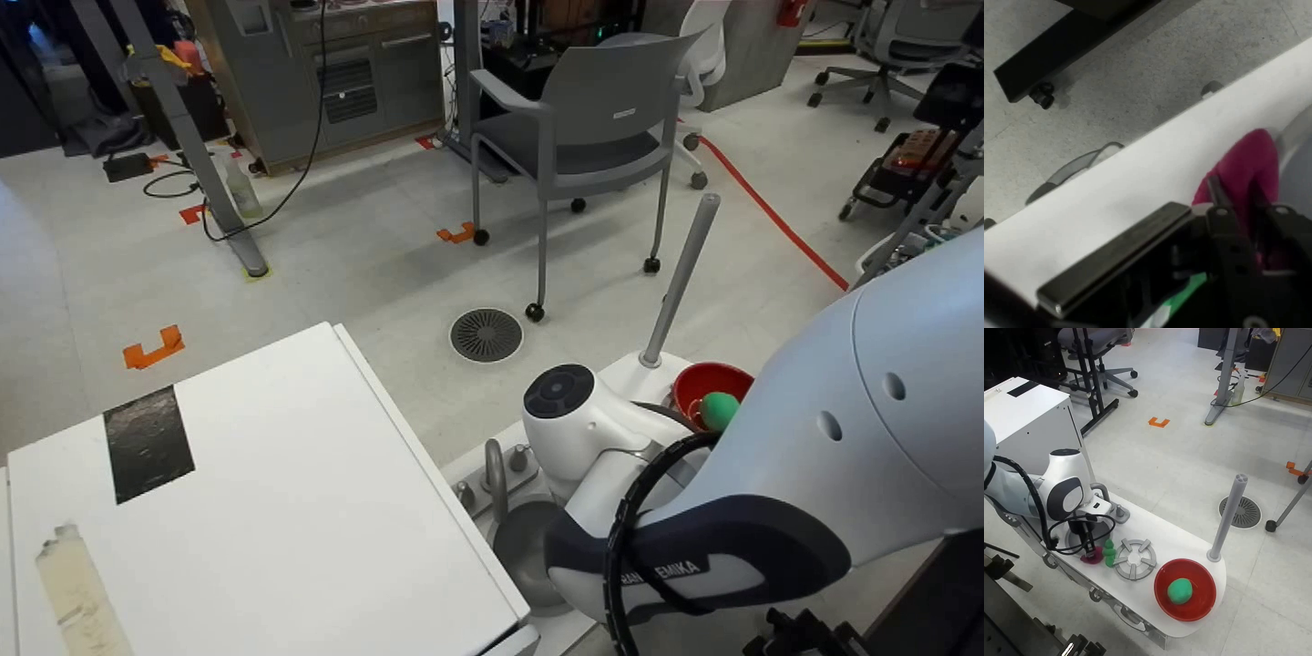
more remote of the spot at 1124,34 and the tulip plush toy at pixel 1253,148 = The spot at 1124,34.
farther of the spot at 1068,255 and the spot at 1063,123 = The spot at 1063,123.
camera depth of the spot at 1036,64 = 65 centimetres.
